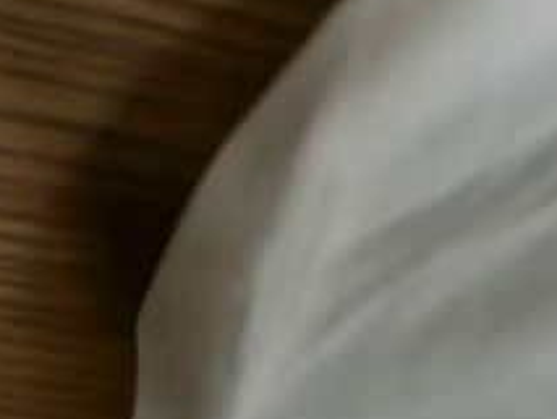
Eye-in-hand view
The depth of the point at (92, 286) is 9.1cm.
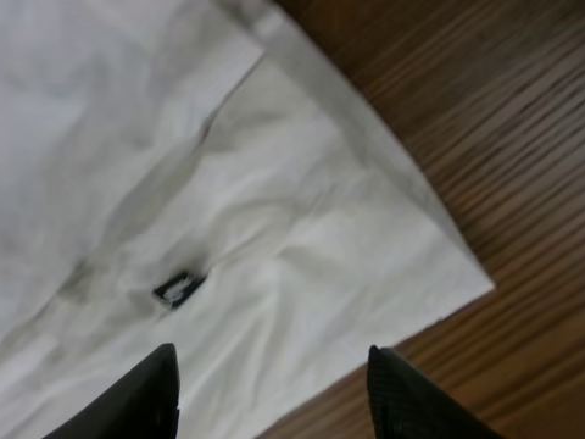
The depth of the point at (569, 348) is 19.2cm.
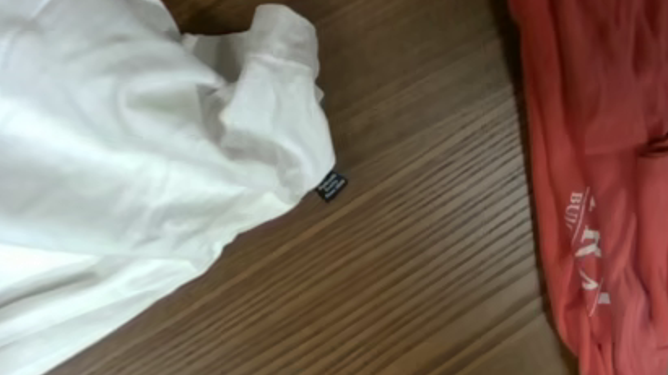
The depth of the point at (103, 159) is 22.6cm.
